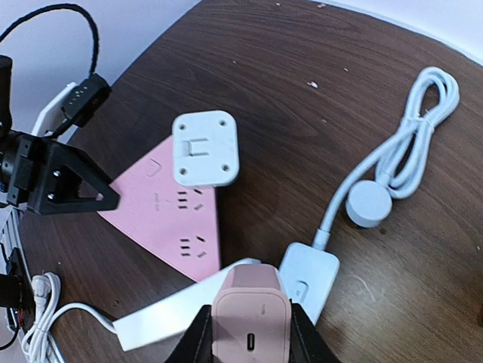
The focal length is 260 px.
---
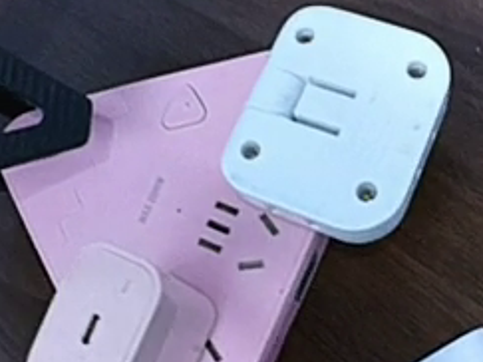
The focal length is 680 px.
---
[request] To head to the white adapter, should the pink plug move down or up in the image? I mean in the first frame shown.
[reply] up
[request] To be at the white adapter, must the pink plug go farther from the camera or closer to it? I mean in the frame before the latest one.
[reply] farther
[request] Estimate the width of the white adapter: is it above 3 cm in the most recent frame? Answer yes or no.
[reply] yes
